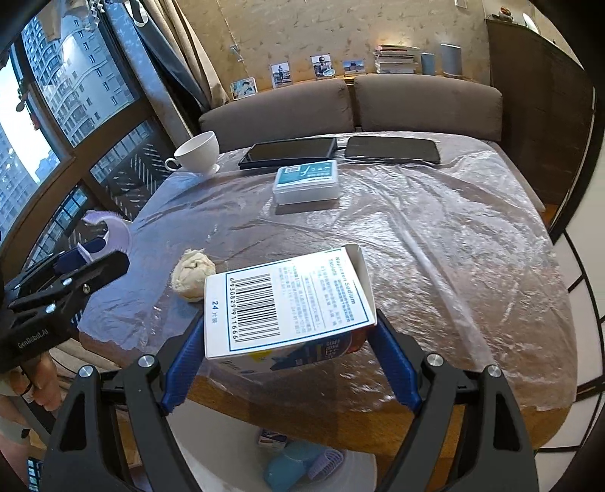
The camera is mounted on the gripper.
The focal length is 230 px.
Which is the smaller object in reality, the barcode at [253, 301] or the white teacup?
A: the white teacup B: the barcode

B

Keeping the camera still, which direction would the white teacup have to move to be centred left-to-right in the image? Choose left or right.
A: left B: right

B

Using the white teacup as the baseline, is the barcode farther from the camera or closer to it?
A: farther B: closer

B

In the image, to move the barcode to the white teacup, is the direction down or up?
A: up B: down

A

